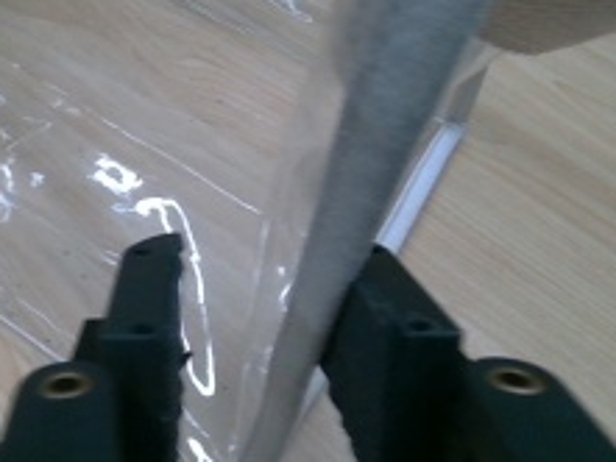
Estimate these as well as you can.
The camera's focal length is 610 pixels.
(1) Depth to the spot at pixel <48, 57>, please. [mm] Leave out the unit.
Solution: 276
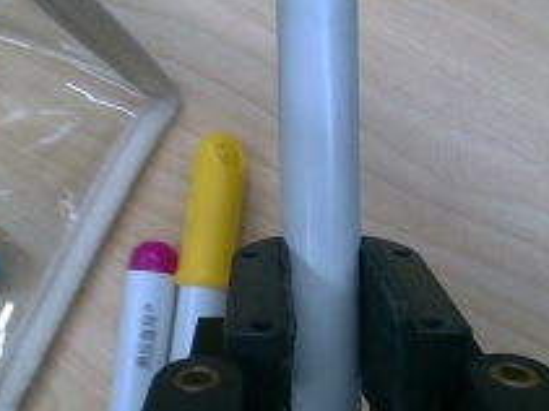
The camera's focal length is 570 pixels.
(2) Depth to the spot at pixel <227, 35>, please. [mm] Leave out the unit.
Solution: 192
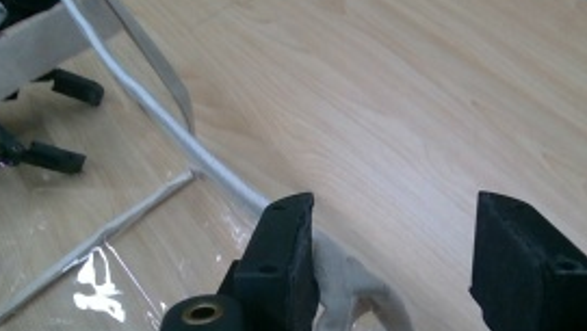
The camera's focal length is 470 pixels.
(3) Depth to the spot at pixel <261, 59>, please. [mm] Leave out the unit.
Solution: 469
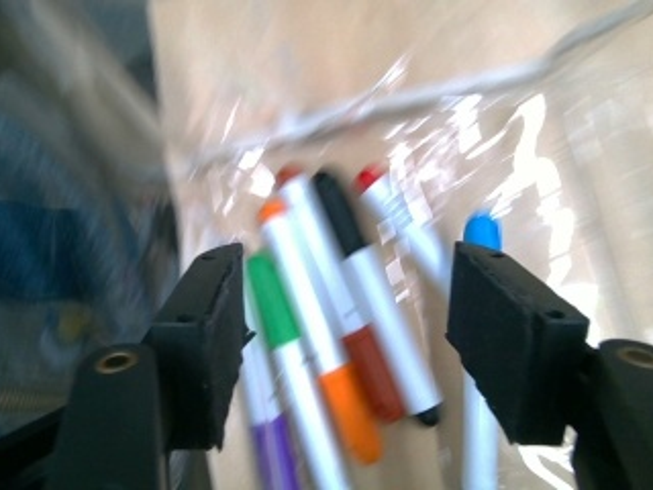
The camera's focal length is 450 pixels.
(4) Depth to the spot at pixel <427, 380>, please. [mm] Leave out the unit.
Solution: 209
